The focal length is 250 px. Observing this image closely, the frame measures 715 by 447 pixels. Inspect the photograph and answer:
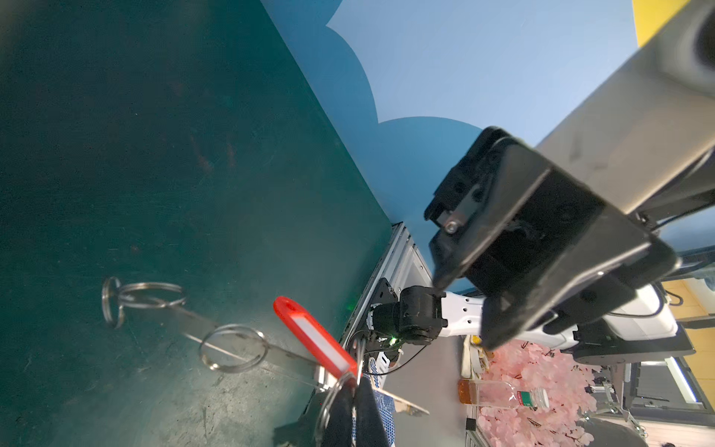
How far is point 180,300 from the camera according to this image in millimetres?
281

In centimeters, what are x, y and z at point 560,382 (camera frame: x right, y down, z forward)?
(68.2, 40.9, 81.3)

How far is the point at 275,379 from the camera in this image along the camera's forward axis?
1.117ft

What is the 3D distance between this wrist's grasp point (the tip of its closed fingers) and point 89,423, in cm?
26.5

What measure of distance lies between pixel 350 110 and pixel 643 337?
611 mm

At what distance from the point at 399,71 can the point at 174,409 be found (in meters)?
0.629

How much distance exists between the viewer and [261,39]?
0.480 metres

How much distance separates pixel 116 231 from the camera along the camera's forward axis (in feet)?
0.835

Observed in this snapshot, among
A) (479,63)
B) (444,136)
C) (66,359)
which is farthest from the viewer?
(444,136)

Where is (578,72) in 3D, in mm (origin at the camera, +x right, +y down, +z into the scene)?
(388, -281, 429)

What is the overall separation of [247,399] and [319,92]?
0.593m

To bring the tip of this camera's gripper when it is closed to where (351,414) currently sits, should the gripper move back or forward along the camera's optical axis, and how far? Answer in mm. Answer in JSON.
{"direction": "back", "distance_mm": 19}

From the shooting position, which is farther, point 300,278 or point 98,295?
point 300,278

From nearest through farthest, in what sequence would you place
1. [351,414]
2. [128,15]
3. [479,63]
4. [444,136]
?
[351,414] < [128,15] < [479,63] < [444,136]

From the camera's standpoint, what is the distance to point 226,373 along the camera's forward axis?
0.976 feet

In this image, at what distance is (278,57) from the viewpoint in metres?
0.503

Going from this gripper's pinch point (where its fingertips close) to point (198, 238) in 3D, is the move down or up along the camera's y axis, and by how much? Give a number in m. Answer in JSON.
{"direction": "up", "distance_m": 0.061}

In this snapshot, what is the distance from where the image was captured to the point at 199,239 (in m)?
0.311

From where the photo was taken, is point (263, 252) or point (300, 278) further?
point (300, 278)

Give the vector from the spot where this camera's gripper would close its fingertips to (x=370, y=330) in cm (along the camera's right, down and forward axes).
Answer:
(3.7, 9.7, 38.7)

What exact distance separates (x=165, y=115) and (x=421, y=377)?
2.196 ft

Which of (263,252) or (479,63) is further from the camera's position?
(479,63)

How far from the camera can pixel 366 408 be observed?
0.252 feet

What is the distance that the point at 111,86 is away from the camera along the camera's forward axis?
0.927 feet

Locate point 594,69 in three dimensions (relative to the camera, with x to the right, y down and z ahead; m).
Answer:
(0.407, -0.279, 0.419)

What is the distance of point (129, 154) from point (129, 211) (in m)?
0.063

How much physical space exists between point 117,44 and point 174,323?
1.039 feet
